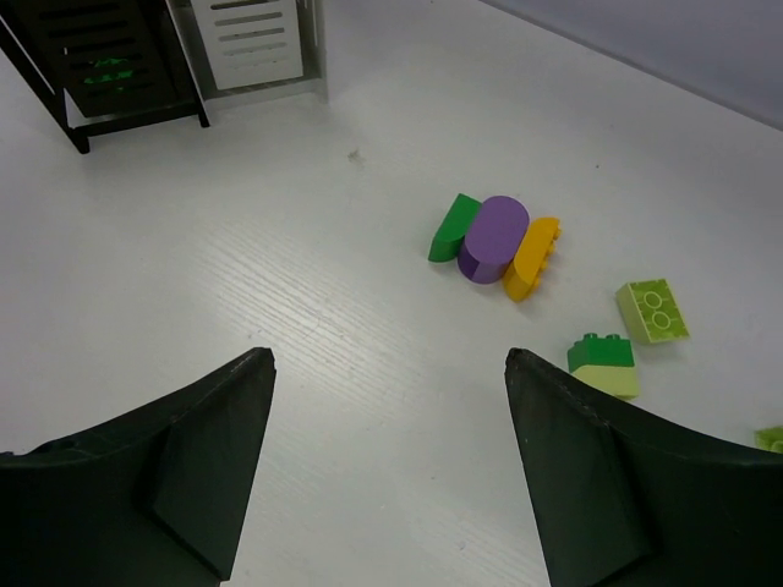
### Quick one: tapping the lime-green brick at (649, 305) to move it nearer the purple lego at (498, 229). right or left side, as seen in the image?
right

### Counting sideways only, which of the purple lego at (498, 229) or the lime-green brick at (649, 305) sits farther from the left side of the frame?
the lime-green brick

